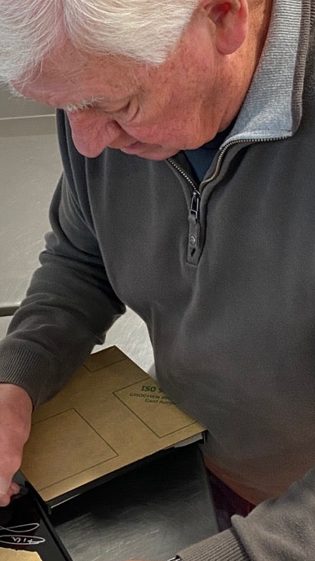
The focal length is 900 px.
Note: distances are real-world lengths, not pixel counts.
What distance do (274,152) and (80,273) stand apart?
42 cm

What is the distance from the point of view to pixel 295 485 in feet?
2.82

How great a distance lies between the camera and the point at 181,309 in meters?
1.01

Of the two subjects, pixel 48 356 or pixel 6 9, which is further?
pixel 48 356

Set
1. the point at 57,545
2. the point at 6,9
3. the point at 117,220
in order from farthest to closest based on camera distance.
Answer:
the point at 117,220 → the point at 57,545 → the point at 6,9

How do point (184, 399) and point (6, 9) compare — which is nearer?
point (6, 9)

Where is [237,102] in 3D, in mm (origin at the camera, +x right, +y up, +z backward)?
(72, 161, -832)

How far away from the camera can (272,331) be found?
35.9 inches

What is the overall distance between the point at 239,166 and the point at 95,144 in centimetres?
14

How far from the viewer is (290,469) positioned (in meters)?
1.07

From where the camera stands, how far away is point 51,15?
2.23 ft

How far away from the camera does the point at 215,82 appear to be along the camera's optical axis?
795mm

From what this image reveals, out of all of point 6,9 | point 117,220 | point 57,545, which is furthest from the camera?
point 117,220

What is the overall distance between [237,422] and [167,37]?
489 mm

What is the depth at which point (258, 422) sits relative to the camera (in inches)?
40.1

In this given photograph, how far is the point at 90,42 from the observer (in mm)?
692

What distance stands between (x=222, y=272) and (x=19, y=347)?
0.27 metres

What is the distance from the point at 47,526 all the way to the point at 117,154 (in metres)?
0.40

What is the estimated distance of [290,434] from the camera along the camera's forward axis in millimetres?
1016

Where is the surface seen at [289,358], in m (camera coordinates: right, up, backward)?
(0.13, -0.08, -0.92)

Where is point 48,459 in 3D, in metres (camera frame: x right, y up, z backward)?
(-0.12, -0.19, -0.96)

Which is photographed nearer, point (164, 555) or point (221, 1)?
point (221, 1)

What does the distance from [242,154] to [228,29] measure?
0.14m
